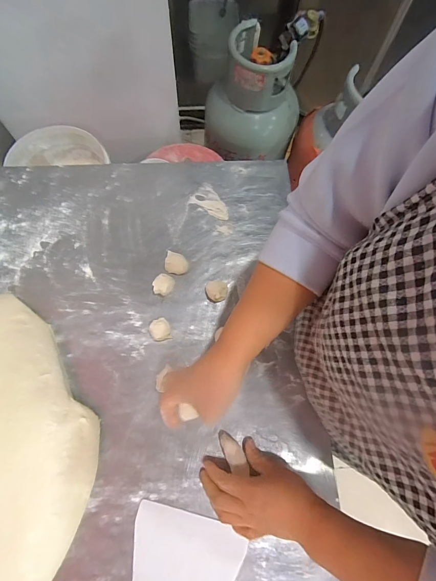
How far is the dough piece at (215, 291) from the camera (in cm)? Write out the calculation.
Edge pixels: (204, 291), (228, 291)
True size ≈ 3.8 cm
Size in the image = 228 - 204 = 24 px
Focal length ≈ 320 px
Depth = focal length * true size / size in the image = 320 * 3.8 / 24 = 50.7 cm
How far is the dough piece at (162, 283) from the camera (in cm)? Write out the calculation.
Edge pixels: (151, 284), (174, 284)
True size ≈ 3.7 cm
Size in the image = 174 - 151 = 23 px
Depth = focal length * true size / size in the image = 320 * 3.7 / 23 = 51.5 cm
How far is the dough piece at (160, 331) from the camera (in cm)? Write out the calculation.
Edge pixels: (160, 317), (160, 341)
True size ≈ 3.7 cm
Size in the image = 341 - 317 = 24 px
Depth = focal length * true size / size in the image = 320 * 3.7 / 24 = 49.3 cm
